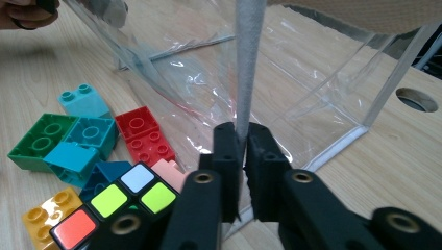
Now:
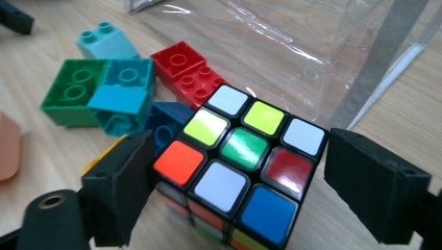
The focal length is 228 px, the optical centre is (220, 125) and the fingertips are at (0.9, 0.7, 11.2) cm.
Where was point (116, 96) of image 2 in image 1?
[67, 154]
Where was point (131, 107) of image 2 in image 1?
[77, 166]
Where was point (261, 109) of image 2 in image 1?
[158, 190]
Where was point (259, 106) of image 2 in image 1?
[158, 187]
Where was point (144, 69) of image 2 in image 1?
[105, 128]
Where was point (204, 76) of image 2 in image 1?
[153, 141]
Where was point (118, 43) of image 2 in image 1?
[92, 102]
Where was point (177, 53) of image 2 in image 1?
[137, 117]
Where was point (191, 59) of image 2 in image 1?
[147, 124]
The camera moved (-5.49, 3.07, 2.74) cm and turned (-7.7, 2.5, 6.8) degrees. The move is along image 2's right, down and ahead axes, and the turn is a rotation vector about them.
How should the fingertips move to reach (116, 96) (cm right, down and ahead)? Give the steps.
Match in image 1: (67, 154)
Lens distortion: small
With the camera's turn undone = (67, 154) rotated by (7.7, -2.5, -6.8) degrees = (57, 142)
Parallax in x = 57 - 116 = -59 px
Pixels from centre = 57 - 220 = -163 px
Depth = (focal length * move right - pixels from centre * move ahead) / parallax = (228 * (-5.49) - (-163) * 2.74) / (-59) = (-1251.72 - (-446.62)) / (-59) = -805.1 / (-59) = 13.6 cm
Right of the camera = (x - centre x) * depth / focal length = (116 - 220) * 13.6 / 228 = -6.2 cm
Down from the camera = (y - centre y) * depth / focal length = (96 - 125) * 13.6 / 228 = -1.7 cm
From the fingertips = (right, down, depth) - fingertips = (-6.2, -1.7, 13.6) - (0.9, 0.7, 11.2) = (-7.1, -2.4, 2.4) cm
Would the fingertips close on that exact spot? no
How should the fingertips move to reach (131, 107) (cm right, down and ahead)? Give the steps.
Match in image 1: (77, 166)
Lens distortion: small
With the camera's turn undone = (77, 166) rotated by (7.7, -2.5, -6.8) degrees = (70, 153)
Parallax in x = 70 - 131 = -61 px
Pixels from centre = 70 - 220 = -150 px
Depth = (focal length * move right - pixels from centre * move ahead) / parallax = (228 * (-5.49) - (-150) * 2.74) / (-61) = (-1251.72 - (-411)) / (-61) = -840.72 / (-61) = 13.8 cm
Right of the camera = (x - centre x) * depth / focal length = (131 - 220) * 13.8 / 228 = -5.4 cm
Down from the camera = (y - centre y) * depth / focal length = (107 - 125) * 13.8 / 228 = -1.1 cm
From the fingertips = (right, down, depth) - fingertips = (-5.4, -1.1, 13.8) - (0.9, 0.7, 11.2) = (-6.3, -1.8, 2.6) cm
Would the fingertips close on that exact spot? no
